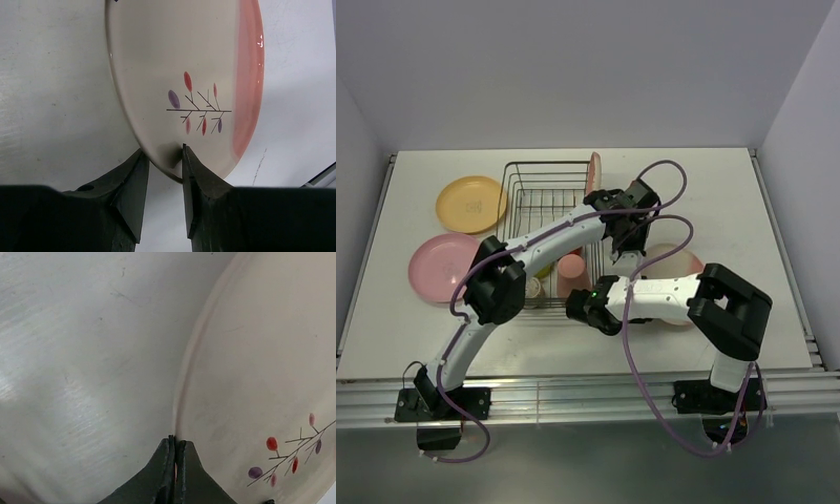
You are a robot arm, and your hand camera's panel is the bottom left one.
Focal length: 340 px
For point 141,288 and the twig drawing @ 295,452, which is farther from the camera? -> The twig drawing @ 295,452
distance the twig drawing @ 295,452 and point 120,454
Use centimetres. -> ~13.0 cm
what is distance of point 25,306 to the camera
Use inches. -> ~7.4 in
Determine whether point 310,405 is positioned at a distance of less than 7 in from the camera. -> No
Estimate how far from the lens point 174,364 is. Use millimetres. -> ~219 mm
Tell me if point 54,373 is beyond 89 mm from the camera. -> Yes
